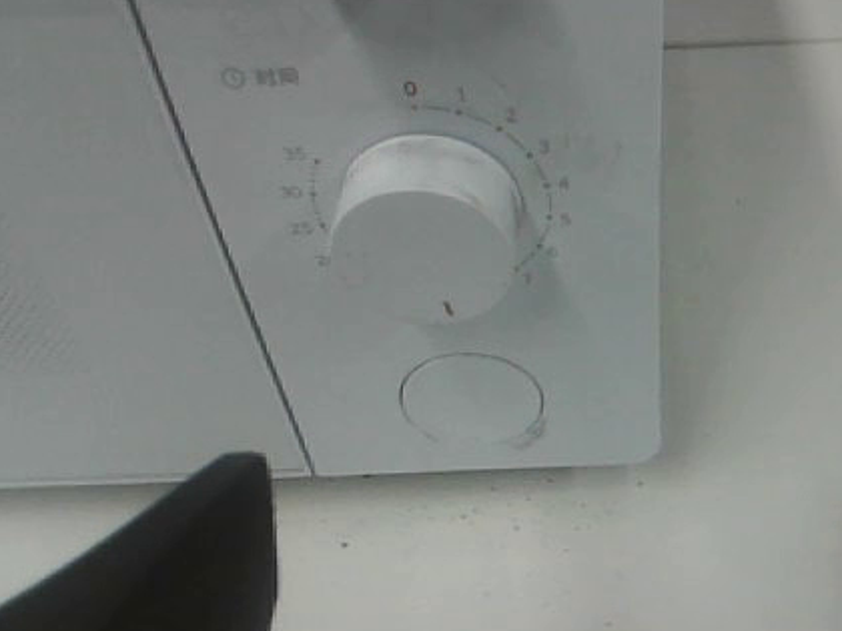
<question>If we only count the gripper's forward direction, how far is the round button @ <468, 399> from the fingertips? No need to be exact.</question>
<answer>12 centimeters.</answer>
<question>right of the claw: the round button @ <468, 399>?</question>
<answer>No.</answer>
